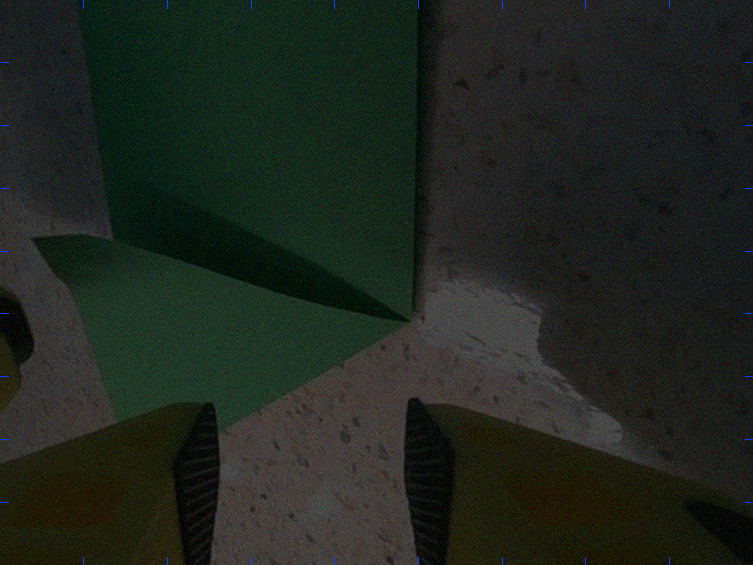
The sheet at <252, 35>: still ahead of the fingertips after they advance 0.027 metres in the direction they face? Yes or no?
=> yes
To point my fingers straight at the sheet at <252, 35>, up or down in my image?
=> In my own camera frame, to point at the sheet at <252, 35> I have to go up.
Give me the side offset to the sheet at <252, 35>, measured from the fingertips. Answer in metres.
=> I need to move sideways to line up with the sheet at <252, 35>, and the move is 0.011 metres to the left.
